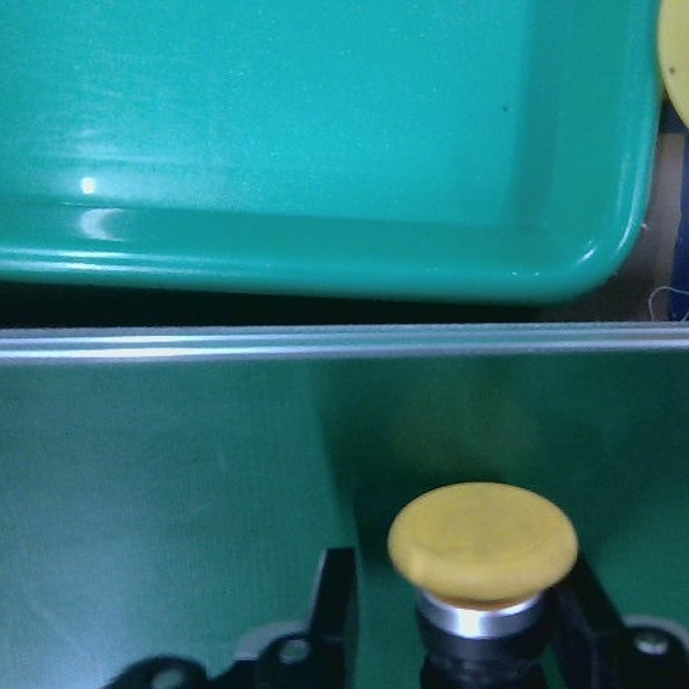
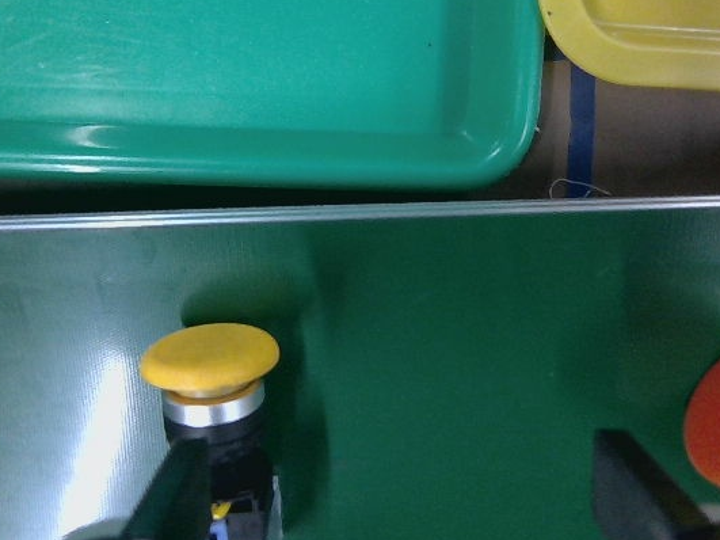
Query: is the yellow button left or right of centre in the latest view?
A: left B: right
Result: A
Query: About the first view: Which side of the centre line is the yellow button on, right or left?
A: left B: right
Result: B
